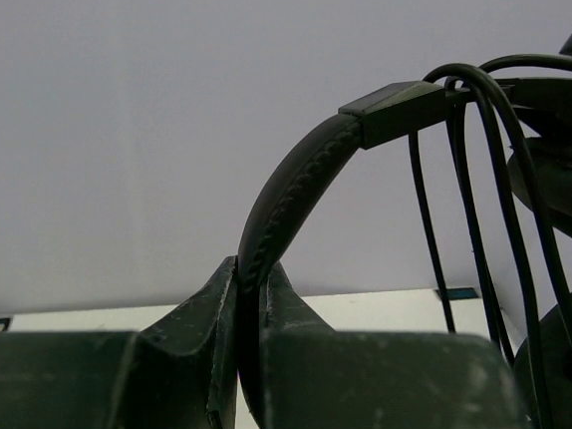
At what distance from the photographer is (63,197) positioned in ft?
1.84

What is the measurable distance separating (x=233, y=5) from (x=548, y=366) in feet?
1.48

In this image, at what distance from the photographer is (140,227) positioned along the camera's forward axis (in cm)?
63.3

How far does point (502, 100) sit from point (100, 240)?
2.103 feet

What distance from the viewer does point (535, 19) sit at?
0.54 metres

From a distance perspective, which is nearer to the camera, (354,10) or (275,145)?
(354,10)

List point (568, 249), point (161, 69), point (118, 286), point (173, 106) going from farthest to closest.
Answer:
1. point (568, 249)
2. point (118, 286)
3. point (173, 106)
4. point (161, 69)

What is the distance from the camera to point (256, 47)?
486 millimetres

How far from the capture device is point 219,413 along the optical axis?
7.5 cm

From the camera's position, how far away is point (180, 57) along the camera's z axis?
47.3 cm

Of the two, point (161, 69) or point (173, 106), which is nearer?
point (161, 69)

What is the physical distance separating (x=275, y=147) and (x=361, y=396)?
0.57 m

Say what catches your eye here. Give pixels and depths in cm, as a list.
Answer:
- padded headband (297, 180): 10.8 cm
- earcup (565, 170): 12.5 cm

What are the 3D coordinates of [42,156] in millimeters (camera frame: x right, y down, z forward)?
(-329, -79, 511)

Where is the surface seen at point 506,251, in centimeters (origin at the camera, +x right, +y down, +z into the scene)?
(49.1, 8.3, 88.5)

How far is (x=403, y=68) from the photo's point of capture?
1.792 ft

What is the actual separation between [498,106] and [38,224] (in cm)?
64.4

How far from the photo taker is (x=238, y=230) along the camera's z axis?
68.3 cm
